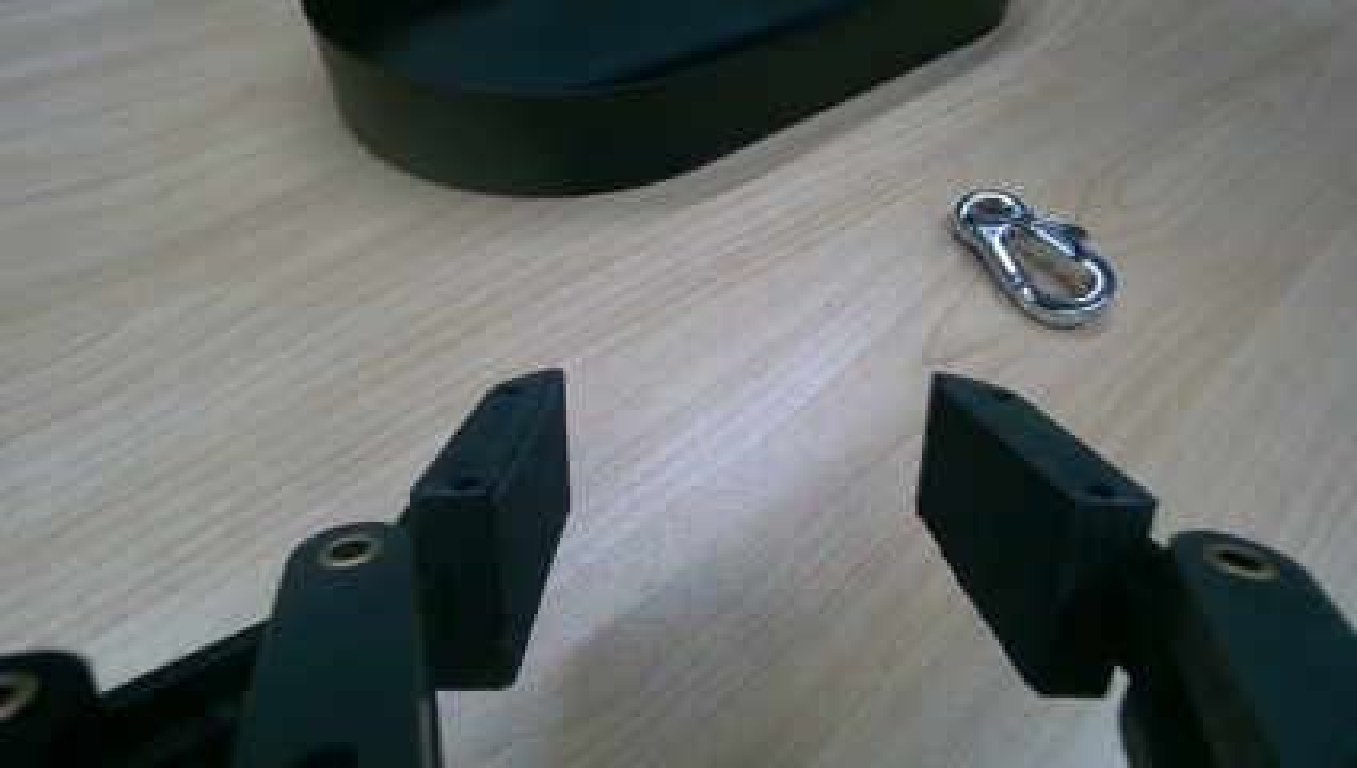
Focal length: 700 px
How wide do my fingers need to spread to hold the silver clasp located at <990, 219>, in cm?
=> 2.3 cm
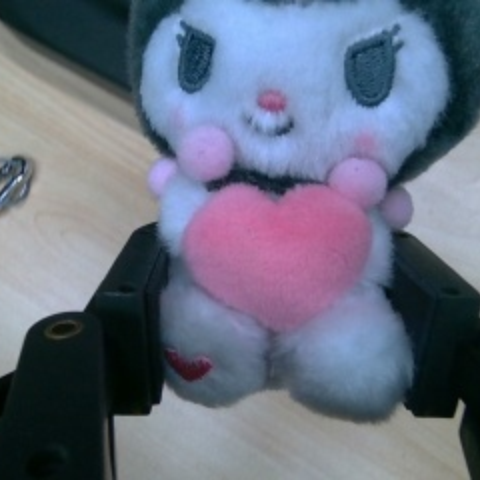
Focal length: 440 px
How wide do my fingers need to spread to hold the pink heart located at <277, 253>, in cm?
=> 2.8 cm
